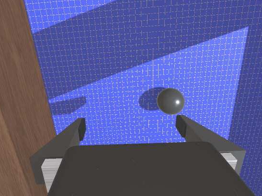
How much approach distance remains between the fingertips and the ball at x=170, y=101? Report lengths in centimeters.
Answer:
7.6 cm
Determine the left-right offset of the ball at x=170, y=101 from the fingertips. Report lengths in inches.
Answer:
right: 2.4 in
